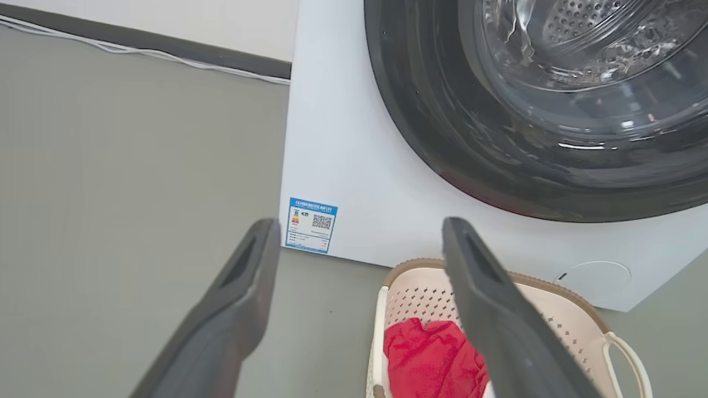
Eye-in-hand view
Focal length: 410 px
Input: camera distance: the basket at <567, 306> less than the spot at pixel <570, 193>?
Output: no
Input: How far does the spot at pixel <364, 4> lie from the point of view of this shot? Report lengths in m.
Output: 0.361 m
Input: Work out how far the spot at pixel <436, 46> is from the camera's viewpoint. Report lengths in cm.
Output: 39.3 cm
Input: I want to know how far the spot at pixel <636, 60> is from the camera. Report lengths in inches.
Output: 16.2 in
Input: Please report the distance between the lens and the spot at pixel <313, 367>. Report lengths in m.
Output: 0.578 m
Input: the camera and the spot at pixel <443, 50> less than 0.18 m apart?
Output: no
